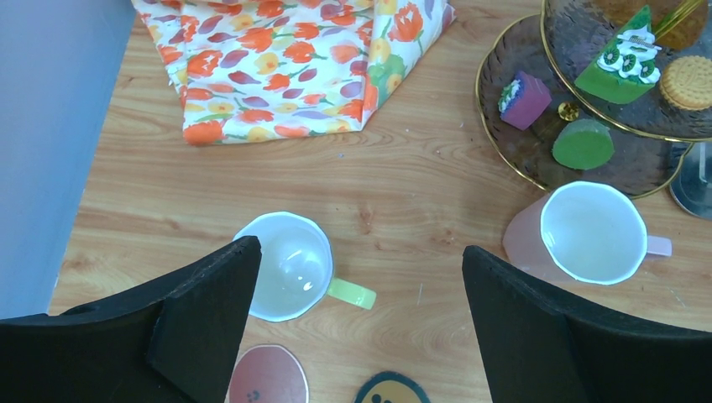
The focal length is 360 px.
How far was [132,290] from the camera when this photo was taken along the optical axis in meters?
0.089

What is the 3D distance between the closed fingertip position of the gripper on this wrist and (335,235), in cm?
24.7

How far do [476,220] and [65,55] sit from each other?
48.9 cm

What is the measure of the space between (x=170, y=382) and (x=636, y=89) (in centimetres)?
35.4

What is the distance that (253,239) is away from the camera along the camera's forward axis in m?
0.143

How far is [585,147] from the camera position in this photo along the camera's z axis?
375 mm

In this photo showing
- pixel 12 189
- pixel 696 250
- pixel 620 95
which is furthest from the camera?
pixel 696 250

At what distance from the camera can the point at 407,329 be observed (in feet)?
1.214

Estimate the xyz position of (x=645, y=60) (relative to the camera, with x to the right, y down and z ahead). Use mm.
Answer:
(215, -110, 272)

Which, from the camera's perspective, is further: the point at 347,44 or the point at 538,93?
the point at 347,44

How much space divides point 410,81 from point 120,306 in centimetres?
41.7

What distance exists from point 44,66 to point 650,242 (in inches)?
23.57

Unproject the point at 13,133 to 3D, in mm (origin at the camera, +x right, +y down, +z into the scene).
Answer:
(-340, -70, 349)

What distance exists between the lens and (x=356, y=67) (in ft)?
1.427

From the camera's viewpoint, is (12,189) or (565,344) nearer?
(565,344)

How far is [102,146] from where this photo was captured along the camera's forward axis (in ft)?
1.381

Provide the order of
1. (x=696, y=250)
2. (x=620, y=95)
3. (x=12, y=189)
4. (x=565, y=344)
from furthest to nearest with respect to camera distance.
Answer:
(x=696, y=250)
(x=12, y=189)
(x=620, y=95)
(x=565, y=344)

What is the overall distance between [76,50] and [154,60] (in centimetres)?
7.7

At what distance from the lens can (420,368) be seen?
361 millimetres

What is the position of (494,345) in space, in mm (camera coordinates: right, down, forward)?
(41, 44, 112)

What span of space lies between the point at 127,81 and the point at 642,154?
613 millimetres

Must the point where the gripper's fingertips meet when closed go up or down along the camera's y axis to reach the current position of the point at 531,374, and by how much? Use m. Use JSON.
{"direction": "down", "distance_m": 0.023}

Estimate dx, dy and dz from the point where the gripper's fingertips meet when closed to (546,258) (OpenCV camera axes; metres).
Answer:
(0.144, 0.023, 0.133)

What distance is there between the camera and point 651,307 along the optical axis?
0.373 meters

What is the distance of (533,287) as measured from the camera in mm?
96

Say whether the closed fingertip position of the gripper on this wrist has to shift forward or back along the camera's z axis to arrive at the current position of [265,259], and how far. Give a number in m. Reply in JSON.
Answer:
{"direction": "forward", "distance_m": 0.202}

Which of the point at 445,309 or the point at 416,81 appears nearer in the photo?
the point at 445,309
